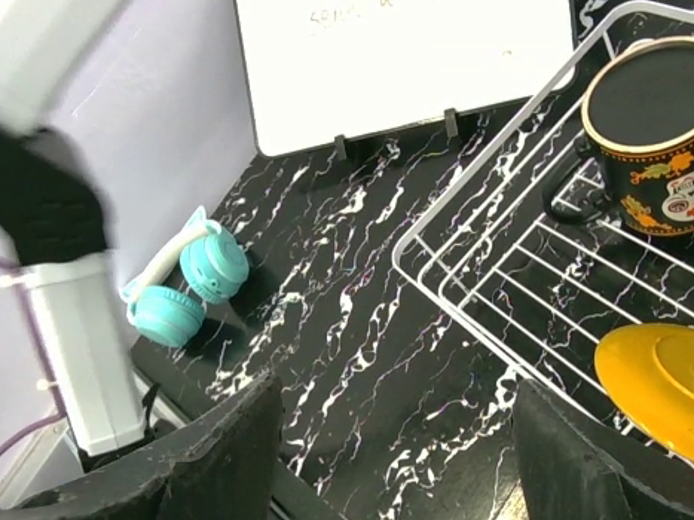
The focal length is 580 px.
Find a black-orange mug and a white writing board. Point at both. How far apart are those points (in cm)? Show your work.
Black-orange mug: pixel (662, 121), depth ≈ 39.8 cm
White writing board: pixel (364, 43), depth ≈ 68.6 cm
Difference in the image plane ≈ 29.1 cm
Depth difference = 68.6 − 39.8 = 28.8 cm
Total distance = √(difference in the image plane² + depth difference²) = √(29.1² + 28.8²) = 40.9 cm
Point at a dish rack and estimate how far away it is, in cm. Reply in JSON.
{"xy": [535, 287], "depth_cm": 54.3}
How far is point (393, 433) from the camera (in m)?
0.546
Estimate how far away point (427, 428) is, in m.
0.532
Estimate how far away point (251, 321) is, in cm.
70.4
